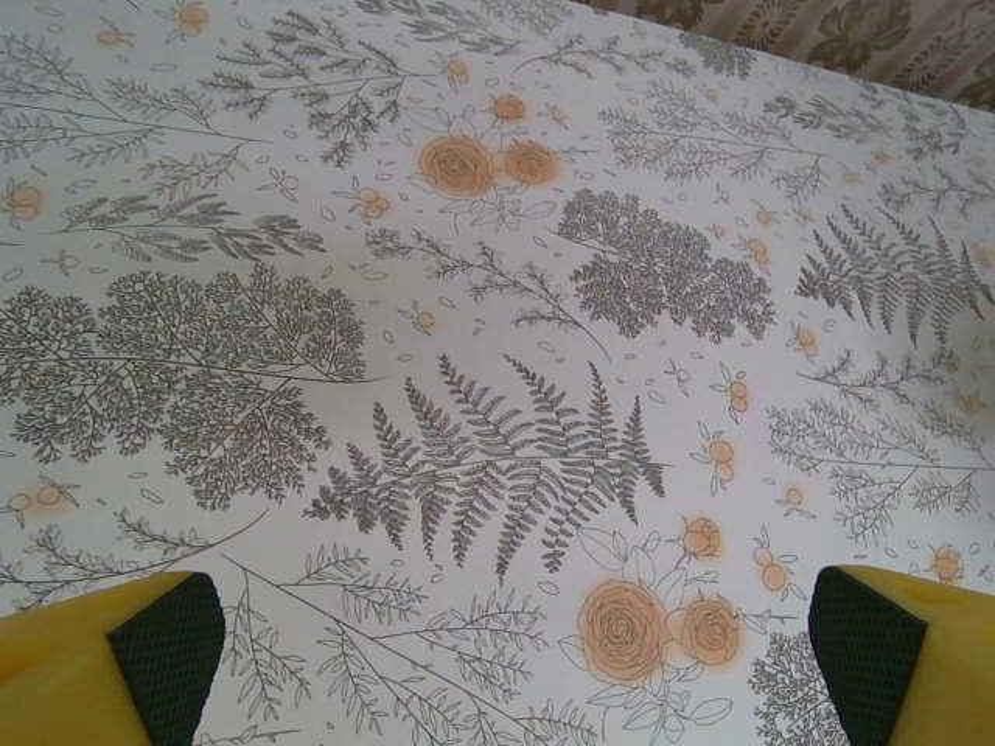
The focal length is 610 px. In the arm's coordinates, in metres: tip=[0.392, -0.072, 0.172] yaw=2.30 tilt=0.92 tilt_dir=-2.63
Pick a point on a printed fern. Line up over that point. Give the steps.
Printed fern: pixel (544, 470)
Where the gripper would land: (402, 631)
Error right in the image ≈ 0.059 m
Error up in the image ≈ 0.066 m
Image right, in the arm's axes = (cos(yaw), sin(yaw)) = (cos(2.30), sin(2.30)) = (-0.666, 0.746)
Image up, in the arm's axes = (-sin(yaw), cos(yaw)) = (-0.746, -0.666)
Move = error right * image right + error up * image up = 0.059 * (-0.666, 0.746) + 0.066 * (-0.746, -0.666) = (-0.089, 0.000) m
Target = tip + move = (0.392, -0.072) + (-0.089, 0.000) = (0.303, -0.072) m
Length of the move = sqrt((-0.089)^2 + 0.000^2) = 0.089 m
Lined up before the move (within 0.02 m)? 0.089 >= 0.02, so no
